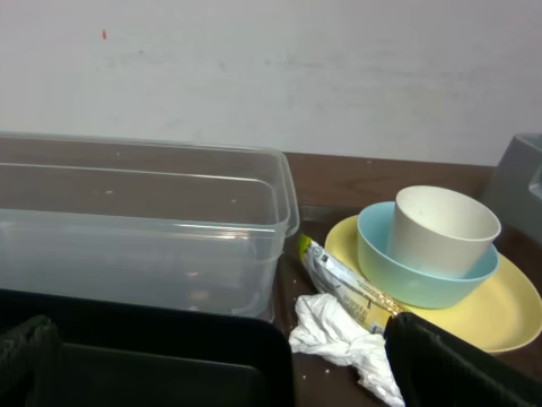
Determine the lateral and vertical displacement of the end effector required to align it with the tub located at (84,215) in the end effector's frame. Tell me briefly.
Move 91 mm left and 42 mm down.
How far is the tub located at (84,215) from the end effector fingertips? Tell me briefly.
177 mm away.
